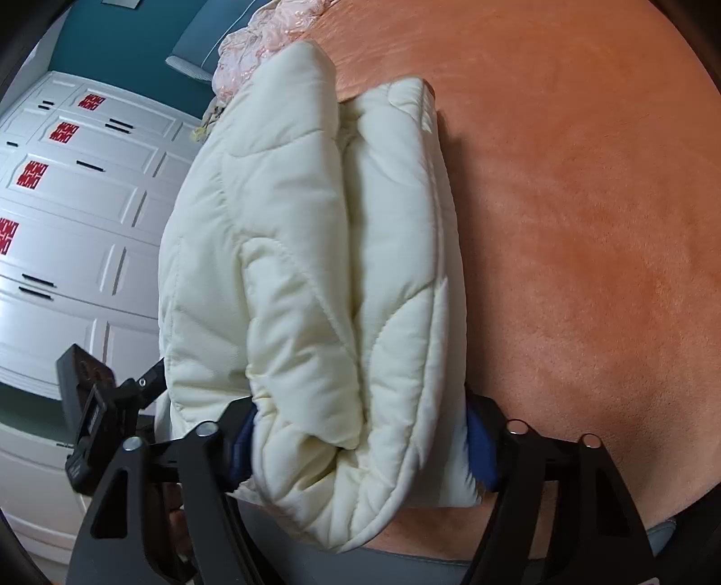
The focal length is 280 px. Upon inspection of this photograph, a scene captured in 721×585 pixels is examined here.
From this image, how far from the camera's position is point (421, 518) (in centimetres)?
10.7

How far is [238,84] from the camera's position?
3.114ft

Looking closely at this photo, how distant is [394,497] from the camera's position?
0.066 metres

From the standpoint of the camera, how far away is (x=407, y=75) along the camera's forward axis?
19.4 cm

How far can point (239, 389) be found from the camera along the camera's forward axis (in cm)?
9.4

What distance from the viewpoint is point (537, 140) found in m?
0.105

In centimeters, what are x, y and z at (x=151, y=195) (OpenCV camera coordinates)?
(-122.7, -62.8, 121.0)

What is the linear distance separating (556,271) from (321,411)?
10.2cm

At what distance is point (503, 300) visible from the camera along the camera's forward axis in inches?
4.33

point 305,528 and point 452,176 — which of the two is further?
point 452,176

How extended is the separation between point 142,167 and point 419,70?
6.002ft

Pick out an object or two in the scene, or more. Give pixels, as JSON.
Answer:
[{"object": "white cabinets", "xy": [77, 270]}]

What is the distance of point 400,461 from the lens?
0.227 feet

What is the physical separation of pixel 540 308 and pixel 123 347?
4.689 ft

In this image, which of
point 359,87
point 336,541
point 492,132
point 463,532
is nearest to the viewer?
point 336,541

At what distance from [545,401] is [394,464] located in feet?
0.204

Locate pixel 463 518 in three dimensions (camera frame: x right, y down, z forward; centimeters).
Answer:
(4.7, 9.8, 9.3)

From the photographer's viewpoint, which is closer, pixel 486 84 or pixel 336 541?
pixel 336 541
